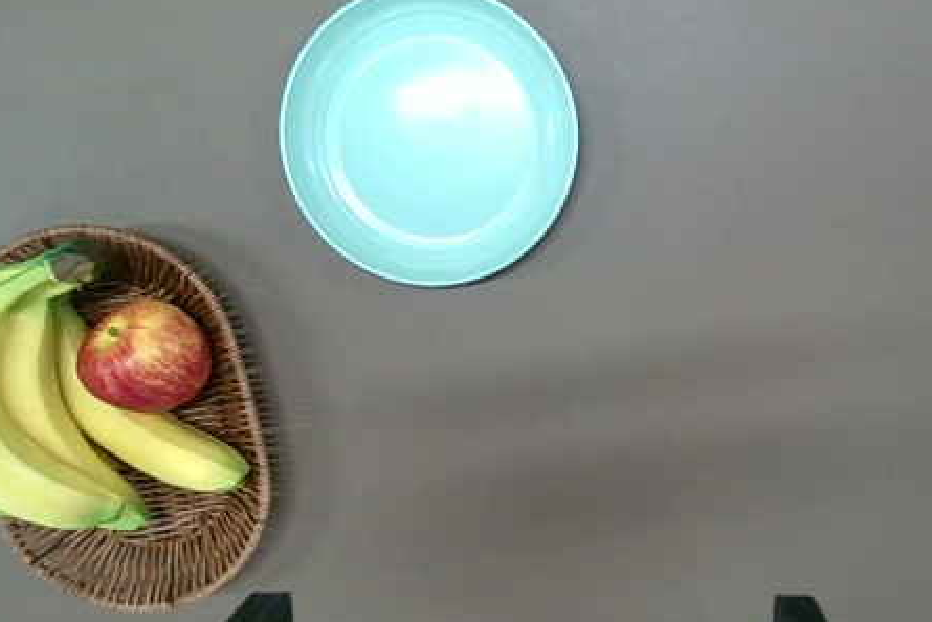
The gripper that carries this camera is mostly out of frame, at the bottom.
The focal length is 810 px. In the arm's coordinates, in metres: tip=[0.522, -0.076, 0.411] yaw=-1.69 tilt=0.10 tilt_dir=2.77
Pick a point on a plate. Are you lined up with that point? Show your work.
Plate: at (430, 132)
Where the gripper would land: (586, 286)
Error right in the image ~ -0.105 m
Error up in the image ~ 0.108 m
Image right, in the arm's axes = (cos(yaw), sin(yaw)) = (cos(-1.69), sin(-1.69)) = (-0.119, -0.993)
Image up, in the arm's axes = (-sin(yaw), cos(yaw)) = (0.993, -0.119)
Move = error right * image right + error up * image up = -0.105 * (-0.119, -0.993) + 0.108 * (0.993, -0.119) = (0.120, 0.091) m
Goal = tip + move = (0.522, -0.076) + (0.120, 0.091) = (0.642, 0.015) m
Distance to move = sqrt(0.120**2 + 0.091**2) = 0.151 m
Lined up (within 0.02 m)? 0.151 >= 0.02, so no
